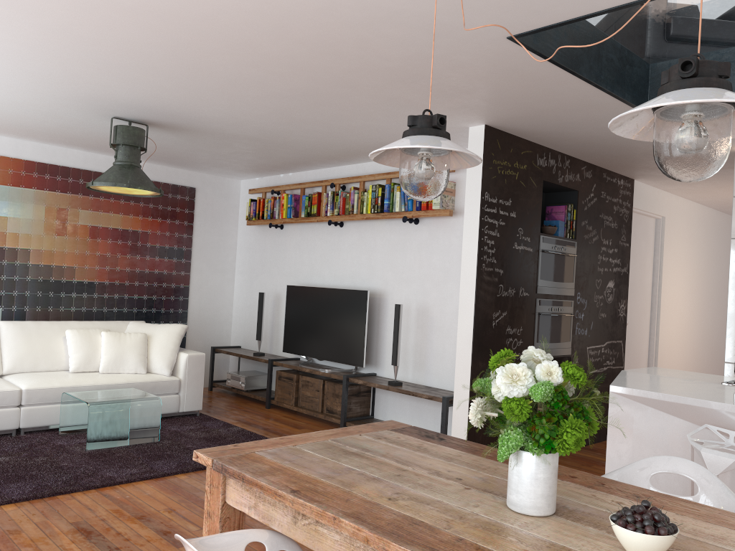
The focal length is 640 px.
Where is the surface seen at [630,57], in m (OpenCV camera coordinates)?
(1.57, -1.30, 3.79)

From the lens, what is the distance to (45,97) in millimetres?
4505

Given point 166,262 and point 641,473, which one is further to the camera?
point 166,262

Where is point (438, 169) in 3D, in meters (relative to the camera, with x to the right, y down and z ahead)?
(0.23, -0.34, 2.03)

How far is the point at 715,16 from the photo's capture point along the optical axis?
129 inches

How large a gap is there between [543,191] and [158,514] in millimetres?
4012

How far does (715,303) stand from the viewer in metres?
7.94

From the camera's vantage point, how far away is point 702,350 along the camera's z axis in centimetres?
767

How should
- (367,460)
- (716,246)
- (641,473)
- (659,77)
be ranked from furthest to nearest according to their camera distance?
(716,246)
(659,77)
(641,473)
(367,460)

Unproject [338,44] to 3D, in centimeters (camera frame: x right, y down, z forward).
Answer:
(-14, -115, 317)

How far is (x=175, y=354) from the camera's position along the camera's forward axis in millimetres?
5797

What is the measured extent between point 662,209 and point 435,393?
345cm

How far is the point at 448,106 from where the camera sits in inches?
162

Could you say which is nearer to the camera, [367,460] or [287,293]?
[367,460]

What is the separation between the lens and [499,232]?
15.3 feet

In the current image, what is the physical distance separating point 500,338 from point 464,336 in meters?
0.34

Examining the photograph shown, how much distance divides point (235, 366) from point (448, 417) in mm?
3554

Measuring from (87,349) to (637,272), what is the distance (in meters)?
5.34

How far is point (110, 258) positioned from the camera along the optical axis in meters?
6.68

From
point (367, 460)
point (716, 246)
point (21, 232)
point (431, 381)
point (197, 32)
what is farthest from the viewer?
point (716, 246)

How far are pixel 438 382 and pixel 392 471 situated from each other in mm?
3417

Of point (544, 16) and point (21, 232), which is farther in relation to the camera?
point (21, 232)

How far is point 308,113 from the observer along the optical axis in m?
4.51
